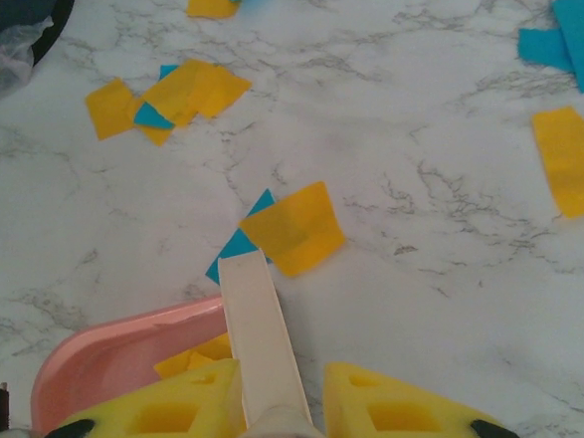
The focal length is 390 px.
From where the camera sits, does the surface at (314,53) lie nearer than the surface at (569,256)?
(a) Yes
(b) No
=> b
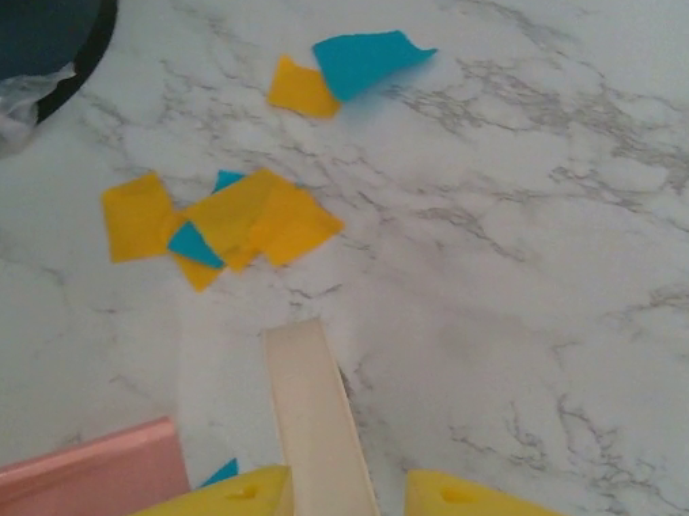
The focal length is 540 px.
From where the camera sits, does the surface at (560,475) lie nearer than the surface at (586,174)?
(a) Yes
(b) No
=> a
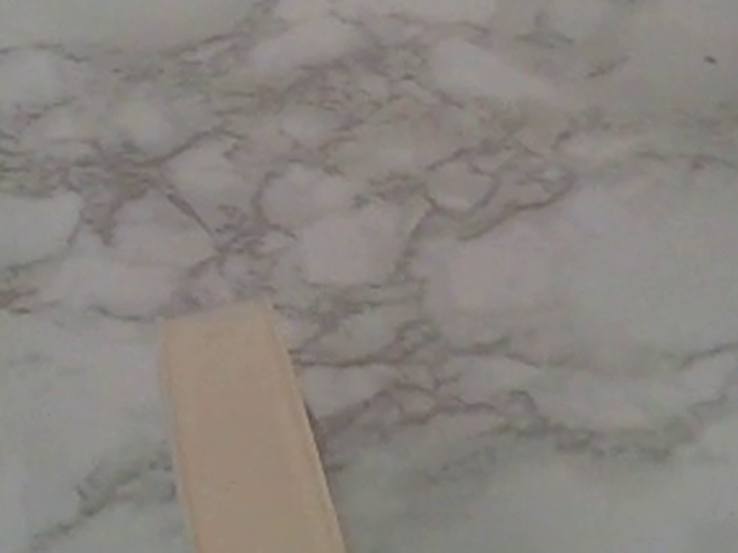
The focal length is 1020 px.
From where the camera sits, does the surface at (42,507) lie nearer than the surface at (88,83)?
(a) Yes
(b) No
=> a
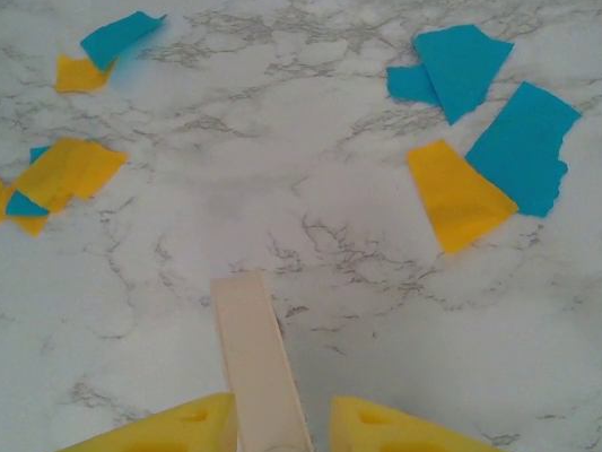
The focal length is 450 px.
From where the camera sits, does the surface at (113,170) lie nearer than the surface at (517,295)?
(a) Yes
(b) No
=> b
